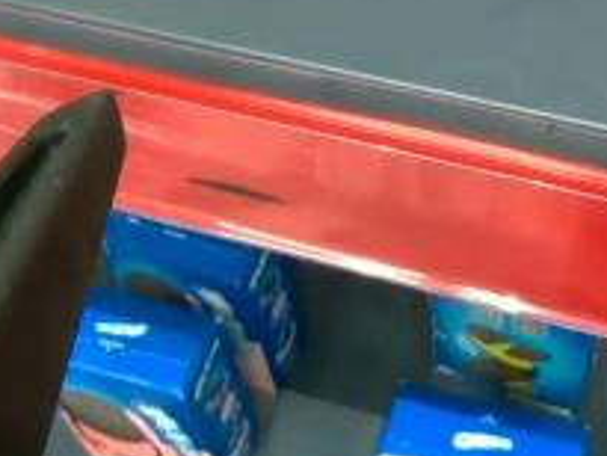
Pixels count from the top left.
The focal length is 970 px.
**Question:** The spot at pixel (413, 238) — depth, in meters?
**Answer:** 0.233 m

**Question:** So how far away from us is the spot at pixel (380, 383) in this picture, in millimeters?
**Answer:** 637 mm

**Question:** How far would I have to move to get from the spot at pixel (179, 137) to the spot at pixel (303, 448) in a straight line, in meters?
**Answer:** 0.412 m

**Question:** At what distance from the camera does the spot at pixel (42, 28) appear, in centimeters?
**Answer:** 25.7 cm

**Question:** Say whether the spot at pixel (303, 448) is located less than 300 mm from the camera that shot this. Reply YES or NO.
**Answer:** NO

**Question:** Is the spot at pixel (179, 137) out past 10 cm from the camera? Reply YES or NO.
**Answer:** YES

